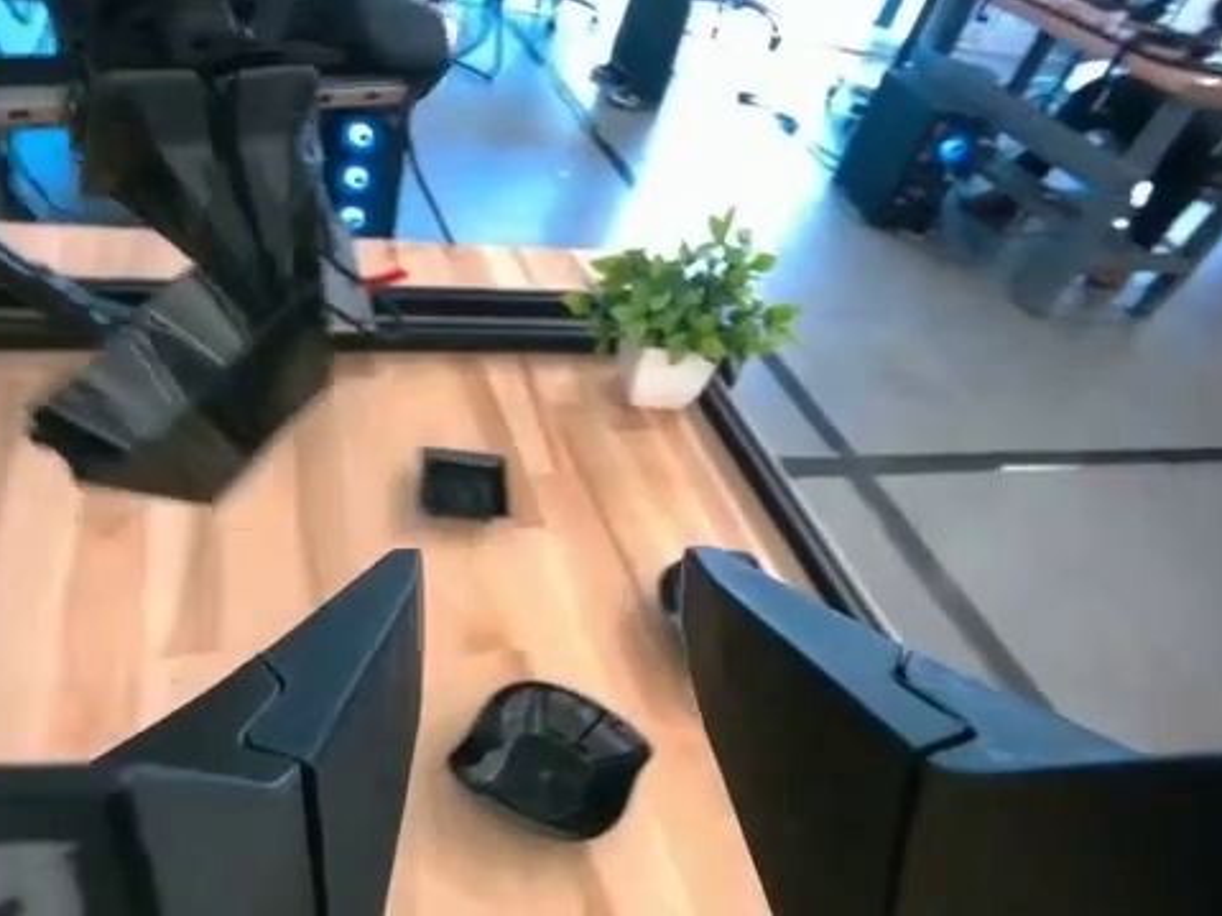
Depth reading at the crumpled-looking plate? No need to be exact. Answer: Depth: 44cm.
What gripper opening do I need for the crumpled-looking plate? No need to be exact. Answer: Close to 9cm.
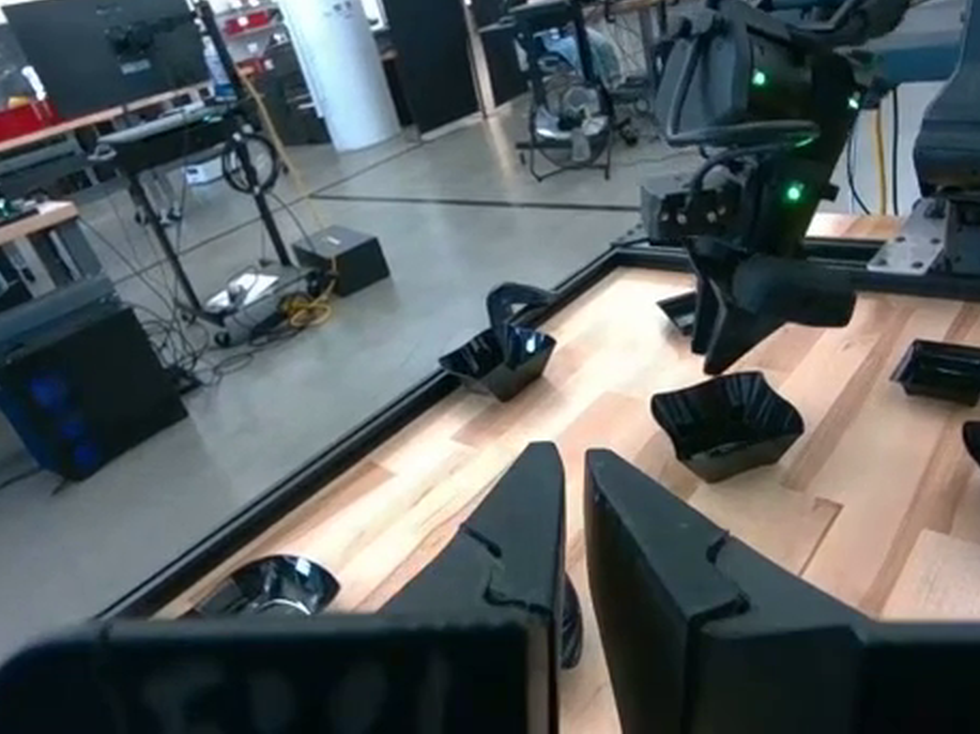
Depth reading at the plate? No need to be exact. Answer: Depth: 50cm.
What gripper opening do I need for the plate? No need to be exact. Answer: Close to 8cm.
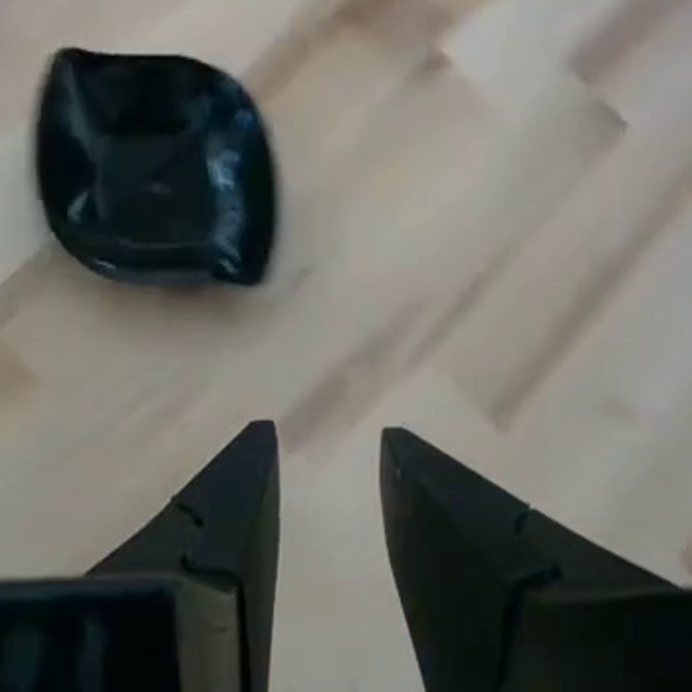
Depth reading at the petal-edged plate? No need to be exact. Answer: Depth: 24cm.
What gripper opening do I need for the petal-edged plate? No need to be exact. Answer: Close to 8cm.
